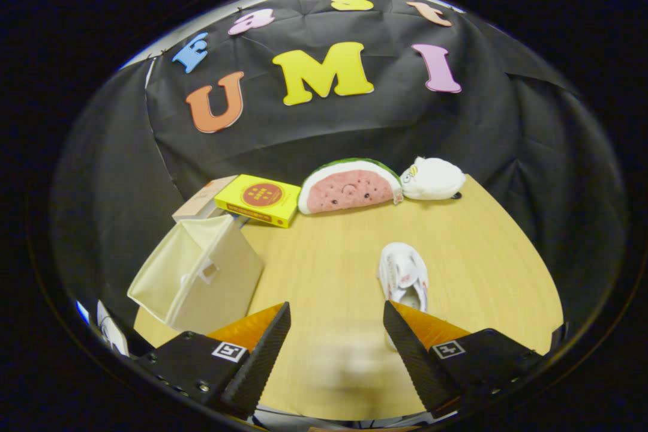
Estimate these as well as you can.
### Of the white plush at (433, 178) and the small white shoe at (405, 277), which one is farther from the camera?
It's the white plush.

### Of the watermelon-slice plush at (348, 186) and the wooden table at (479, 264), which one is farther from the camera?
It's the watermelon-slice plush.

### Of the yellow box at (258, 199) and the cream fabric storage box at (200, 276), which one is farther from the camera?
It's the yellow box.

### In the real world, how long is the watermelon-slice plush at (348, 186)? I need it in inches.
It's about 10.7 in long.

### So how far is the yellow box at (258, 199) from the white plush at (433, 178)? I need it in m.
The distance is about 0.522 m.

